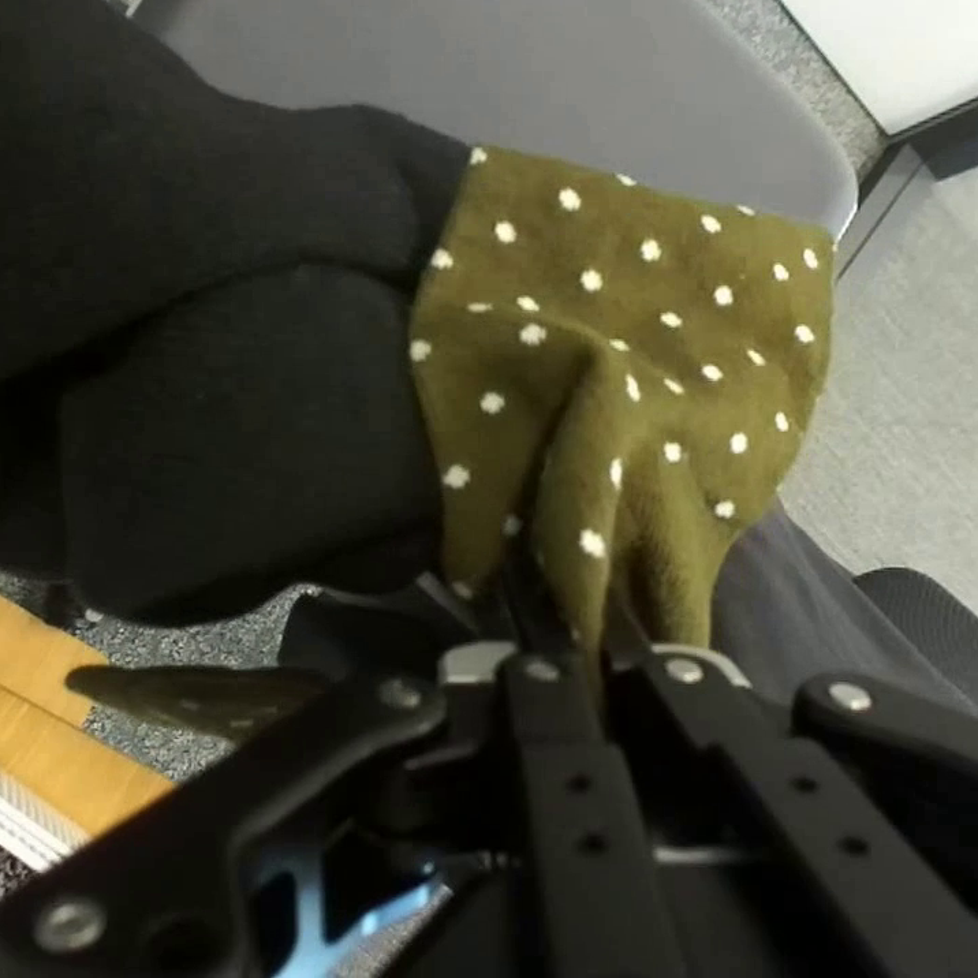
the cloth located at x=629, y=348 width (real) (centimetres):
6.7
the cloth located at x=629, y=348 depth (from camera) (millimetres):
168
